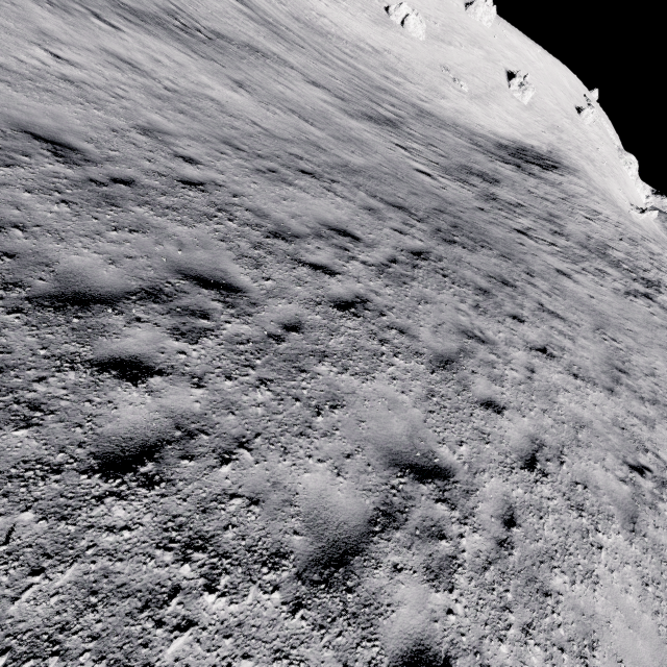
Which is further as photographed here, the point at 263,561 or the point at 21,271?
the point at 21,271

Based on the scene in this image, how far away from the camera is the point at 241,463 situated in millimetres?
3516

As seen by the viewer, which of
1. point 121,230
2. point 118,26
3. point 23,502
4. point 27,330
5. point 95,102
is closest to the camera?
point 23,502

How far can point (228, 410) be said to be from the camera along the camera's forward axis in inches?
152

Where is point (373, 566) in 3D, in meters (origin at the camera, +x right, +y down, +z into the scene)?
(0.41, 2.39, 3.43)

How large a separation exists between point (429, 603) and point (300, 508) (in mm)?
1655

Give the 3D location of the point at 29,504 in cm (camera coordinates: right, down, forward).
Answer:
(-238, 134, 262)

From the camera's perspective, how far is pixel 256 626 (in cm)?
271

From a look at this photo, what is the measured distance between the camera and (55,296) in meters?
3.91

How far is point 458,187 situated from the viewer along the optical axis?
677 inches

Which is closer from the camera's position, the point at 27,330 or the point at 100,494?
the point at 100,494

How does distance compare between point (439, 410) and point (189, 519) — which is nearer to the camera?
point (189, 519)

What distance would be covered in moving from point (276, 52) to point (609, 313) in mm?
22298

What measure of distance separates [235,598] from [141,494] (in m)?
1.19

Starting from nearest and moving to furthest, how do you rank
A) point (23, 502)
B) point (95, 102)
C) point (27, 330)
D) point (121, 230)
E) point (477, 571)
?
point (23, 502)
point (27, 330)
point (477, 571)
point (121, 230)
point (95, 102)

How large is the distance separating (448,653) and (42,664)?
10.9ft

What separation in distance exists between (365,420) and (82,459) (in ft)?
10.3

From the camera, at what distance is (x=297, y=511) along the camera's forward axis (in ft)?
11.3

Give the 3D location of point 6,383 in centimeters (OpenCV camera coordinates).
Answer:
(-304, 46, 311)

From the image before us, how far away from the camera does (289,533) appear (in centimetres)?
327

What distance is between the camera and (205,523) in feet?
9.92

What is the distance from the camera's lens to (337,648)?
2.86 metres

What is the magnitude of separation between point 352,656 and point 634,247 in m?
35.3
